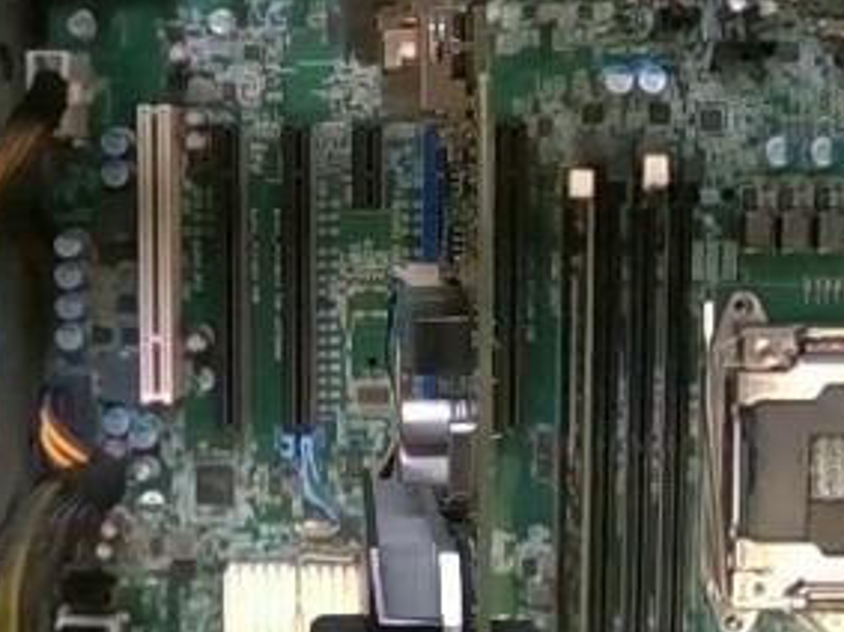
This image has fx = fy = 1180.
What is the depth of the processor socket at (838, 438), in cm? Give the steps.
Actual size ≈ 8.3 cm
Endpoints: (836, 608), (840, 325)
Apparent size = √((840 − 836)² + (608 − 325)²) = 283 px
Distance from the camera = focal length × actual size / apparent size = 1180 × 8.3 / 283 = 34.6 cm
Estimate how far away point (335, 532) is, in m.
0.352
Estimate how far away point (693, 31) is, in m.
0.333
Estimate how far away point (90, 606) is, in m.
0.353
